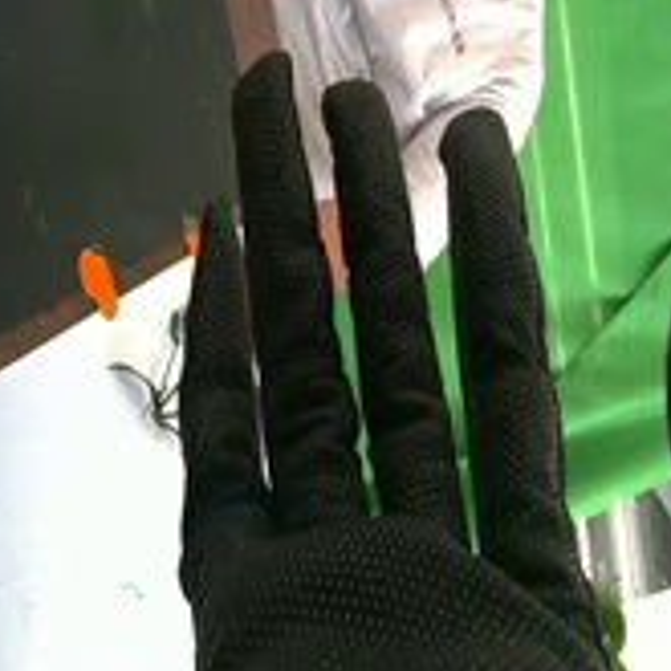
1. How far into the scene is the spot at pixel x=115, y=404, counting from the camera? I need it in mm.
About 221 mm.
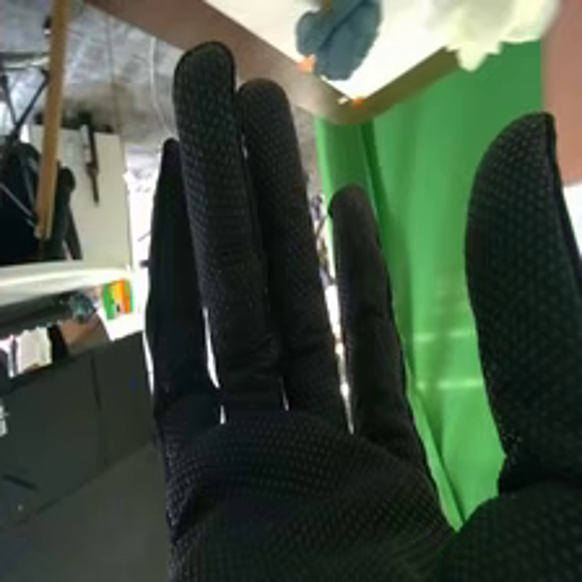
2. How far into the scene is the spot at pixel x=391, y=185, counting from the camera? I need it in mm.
About 1325 mm.
